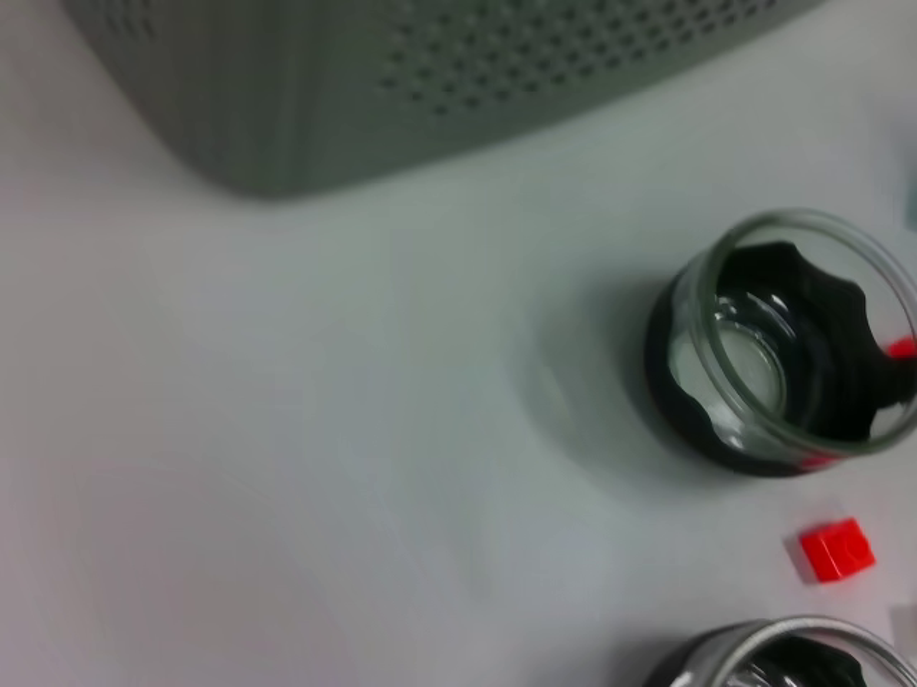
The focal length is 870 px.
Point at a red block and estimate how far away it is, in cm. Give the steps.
Location: (838, 551)
Edges: (811, 562), (864, 537)
Size in pixels = √((864 - 811)² + (562 - 537)²) = 59 px
Physical size ≈ 1.8 cm
Depth = focal length · physical size / size in pixels = 870 · 1.8 / 59 = 26.5 cm
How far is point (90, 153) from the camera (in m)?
0.265
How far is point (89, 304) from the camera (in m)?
0.249
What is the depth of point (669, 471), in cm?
27.7
